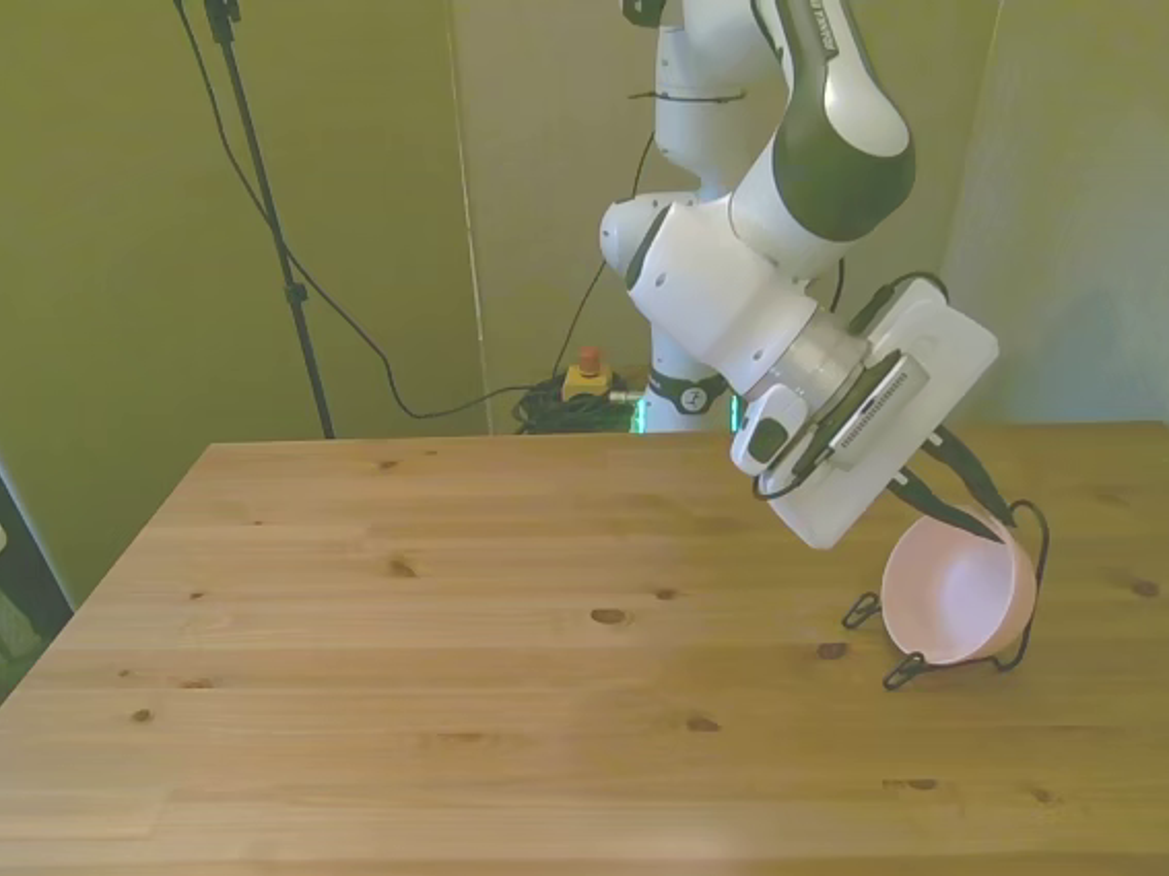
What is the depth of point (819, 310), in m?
0.579
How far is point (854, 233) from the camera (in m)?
0.559
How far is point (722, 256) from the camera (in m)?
0.568
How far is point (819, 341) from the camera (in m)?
0.565
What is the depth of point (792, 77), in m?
0.561
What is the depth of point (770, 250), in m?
0.590
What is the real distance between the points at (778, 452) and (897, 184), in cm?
19.1
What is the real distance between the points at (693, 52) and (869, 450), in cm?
38.4
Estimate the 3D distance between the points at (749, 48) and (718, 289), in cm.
24.5
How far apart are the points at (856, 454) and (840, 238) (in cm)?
15.3
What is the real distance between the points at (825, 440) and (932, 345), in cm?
9.9
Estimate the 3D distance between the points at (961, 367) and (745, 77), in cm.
32.8
